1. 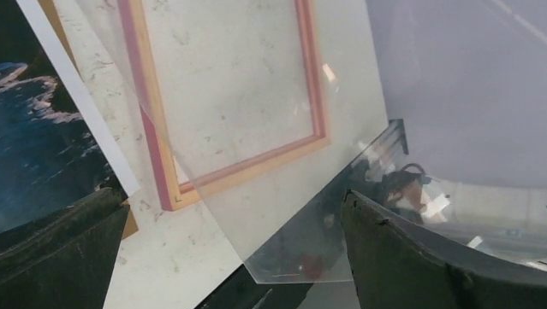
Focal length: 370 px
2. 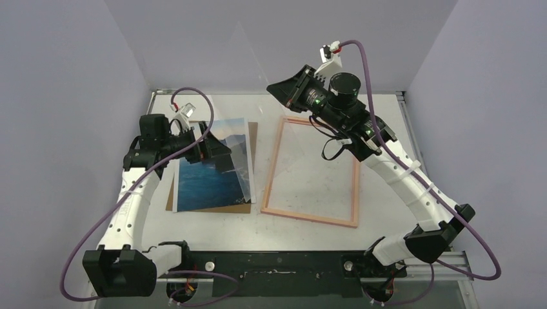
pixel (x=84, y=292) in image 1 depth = 108 millimetres
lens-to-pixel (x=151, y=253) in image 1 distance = 392 millimetres
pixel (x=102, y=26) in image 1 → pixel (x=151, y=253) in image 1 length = 239 millimetres
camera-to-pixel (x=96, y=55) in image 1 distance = 346 millimetres
